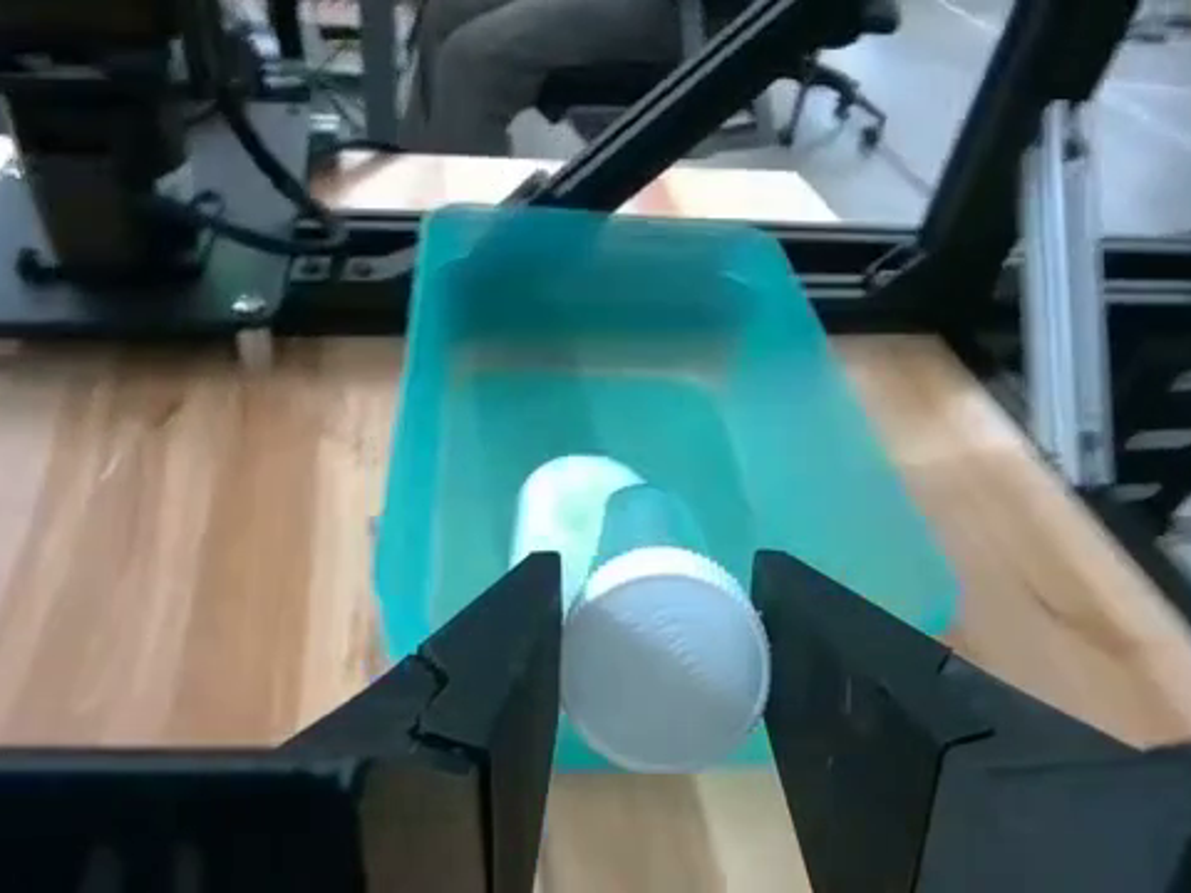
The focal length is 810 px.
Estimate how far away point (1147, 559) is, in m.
0.29
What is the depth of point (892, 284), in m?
0.37
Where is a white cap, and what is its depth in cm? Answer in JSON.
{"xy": [663, 646], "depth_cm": 9.0}
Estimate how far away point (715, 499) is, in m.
0.28
